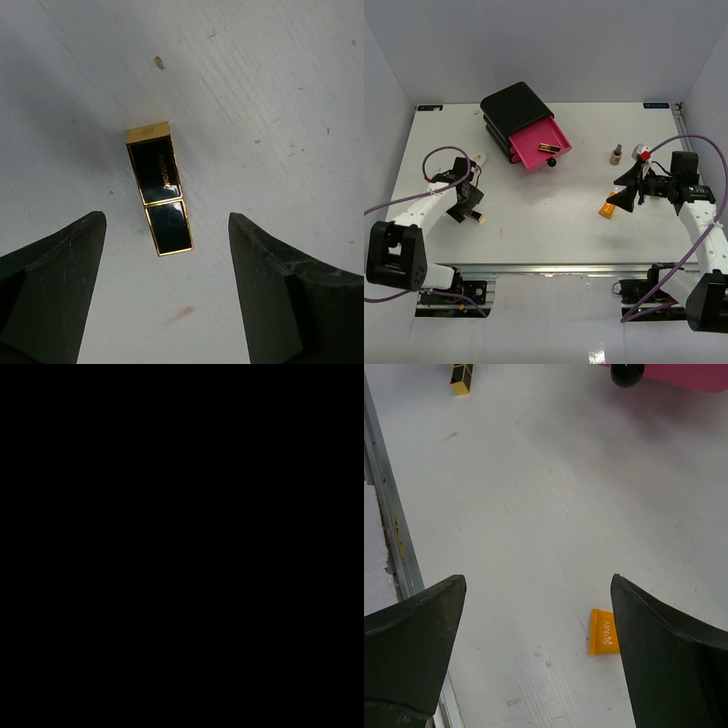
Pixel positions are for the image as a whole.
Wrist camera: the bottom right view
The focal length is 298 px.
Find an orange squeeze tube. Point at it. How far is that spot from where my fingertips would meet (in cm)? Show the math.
Where the fingertips would meet: pixel (537, 583), depth ≈ 14.9 cm
Orange squeeze tube: pixel (603, 631), depth ≈ 29.4 cm
Forward = object depth − fingertip depth = 29.4 − 14.9 = 14.5 cm
Right of the fingertips ≈ 5.9 cm
Down from the fingertips ≈ 6.4 cm
Distance = √(forward² + right² + down²) = √(14.5² + 5.9² + 6.4²) = 16.9 cm
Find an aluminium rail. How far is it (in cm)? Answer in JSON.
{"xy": [382, 500], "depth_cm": 44.3}
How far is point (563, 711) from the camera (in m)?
0.288
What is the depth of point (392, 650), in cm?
8.2
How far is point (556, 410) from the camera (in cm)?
42.2
